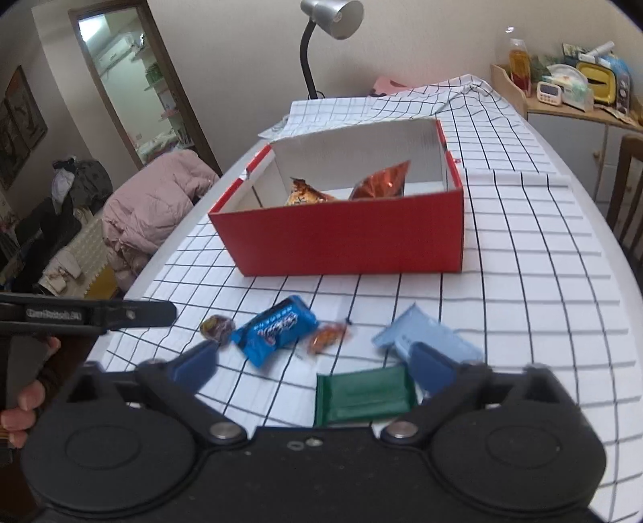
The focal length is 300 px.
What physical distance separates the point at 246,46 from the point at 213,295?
105.4 cm

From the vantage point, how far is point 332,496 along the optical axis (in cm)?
4.0

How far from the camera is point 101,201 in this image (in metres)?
1.607

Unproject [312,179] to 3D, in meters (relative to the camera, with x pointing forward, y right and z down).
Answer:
(0.495, -0.006, -0.161)

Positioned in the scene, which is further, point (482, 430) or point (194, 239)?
point (194, 239)

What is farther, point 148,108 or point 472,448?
point 148,108

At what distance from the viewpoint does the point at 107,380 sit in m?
0.069

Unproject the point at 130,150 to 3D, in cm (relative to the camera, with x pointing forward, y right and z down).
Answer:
(182.0, -141.0, -94.1)

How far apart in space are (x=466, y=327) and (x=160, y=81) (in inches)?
132.58

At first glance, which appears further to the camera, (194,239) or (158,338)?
(194,239)

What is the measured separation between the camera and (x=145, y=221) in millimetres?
958

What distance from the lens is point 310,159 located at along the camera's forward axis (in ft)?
1.544

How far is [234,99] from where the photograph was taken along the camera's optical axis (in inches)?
42.81

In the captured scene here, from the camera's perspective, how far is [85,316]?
0.140m

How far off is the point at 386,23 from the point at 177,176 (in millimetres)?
979

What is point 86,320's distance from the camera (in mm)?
141

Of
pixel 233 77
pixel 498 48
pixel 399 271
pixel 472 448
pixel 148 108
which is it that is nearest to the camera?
pixel 472 448

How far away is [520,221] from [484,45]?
831 mm

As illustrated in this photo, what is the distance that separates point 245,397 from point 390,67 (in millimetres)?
1086

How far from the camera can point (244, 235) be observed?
1.113 ft

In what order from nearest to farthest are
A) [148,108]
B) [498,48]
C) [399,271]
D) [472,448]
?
[472,448] → [399,271] → [498,48] → [148,108]

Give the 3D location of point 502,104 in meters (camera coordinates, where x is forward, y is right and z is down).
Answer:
(0.579, 0.491, -0.444)

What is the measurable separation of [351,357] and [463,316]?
118mm
